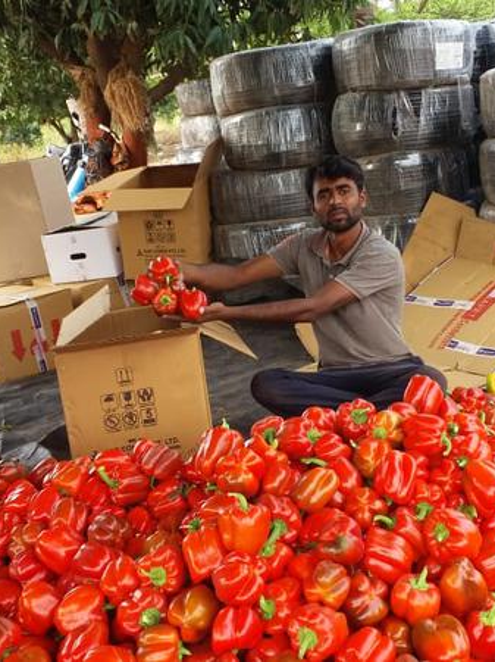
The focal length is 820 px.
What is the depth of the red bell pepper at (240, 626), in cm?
182.1
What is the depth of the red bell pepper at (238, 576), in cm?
184.7
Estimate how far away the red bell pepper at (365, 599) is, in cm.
186.2
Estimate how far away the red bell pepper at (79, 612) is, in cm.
190.3
